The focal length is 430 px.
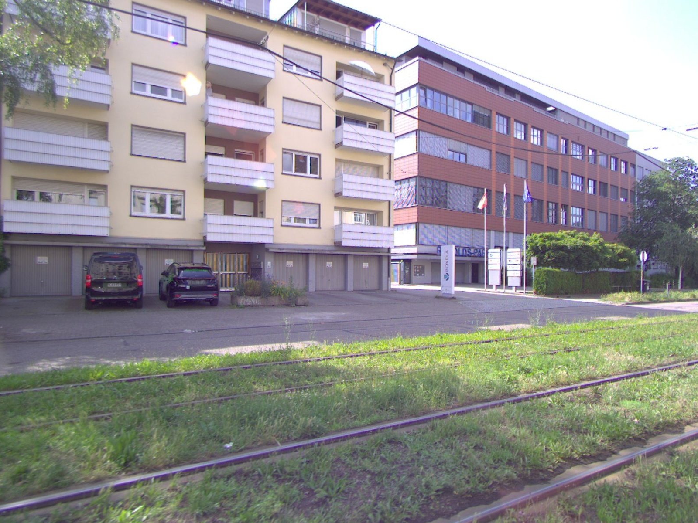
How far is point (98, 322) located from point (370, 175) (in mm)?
17432

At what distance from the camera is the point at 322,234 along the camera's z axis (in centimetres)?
2545

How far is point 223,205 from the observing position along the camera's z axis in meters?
23.8

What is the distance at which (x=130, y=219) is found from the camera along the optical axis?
2020cm

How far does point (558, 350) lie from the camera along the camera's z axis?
702cm

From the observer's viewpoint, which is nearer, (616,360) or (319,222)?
(616,360)

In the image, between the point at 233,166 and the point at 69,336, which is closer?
the point at 69,336

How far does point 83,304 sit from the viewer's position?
1481 cm

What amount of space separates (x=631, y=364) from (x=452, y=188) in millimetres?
38427

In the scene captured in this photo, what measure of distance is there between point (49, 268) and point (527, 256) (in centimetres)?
2787

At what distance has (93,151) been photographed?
18541 millimetres

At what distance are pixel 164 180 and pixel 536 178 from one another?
45.9 metres

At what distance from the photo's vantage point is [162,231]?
2091 centimetres

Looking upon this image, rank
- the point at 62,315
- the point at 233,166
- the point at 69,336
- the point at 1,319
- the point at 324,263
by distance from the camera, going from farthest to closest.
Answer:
1. the point at 324,263
2. the point at 233,166
3. the point at 62,315
4. the point at 1,319
5. the point at 69,336

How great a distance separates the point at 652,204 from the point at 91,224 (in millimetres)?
51457

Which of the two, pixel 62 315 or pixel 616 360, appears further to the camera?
pixel 62 315

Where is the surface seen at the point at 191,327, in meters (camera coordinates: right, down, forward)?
(-4.51, 1.82, 12.21)

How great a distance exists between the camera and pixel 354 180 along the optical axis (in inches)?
1000

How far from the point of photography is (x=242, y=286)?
17521 millimetres

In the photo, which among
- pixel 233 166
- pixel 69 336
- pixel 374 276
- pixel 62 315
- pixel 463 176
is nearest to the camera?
pixel 69 336

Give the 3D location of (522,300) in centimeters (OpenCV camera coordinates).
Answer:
(868, 186, 2158)

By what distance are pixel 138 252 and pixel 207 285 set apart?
20.4 feet

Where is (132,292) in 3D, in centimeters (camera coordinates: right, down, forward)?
(-774, 105, 1523)
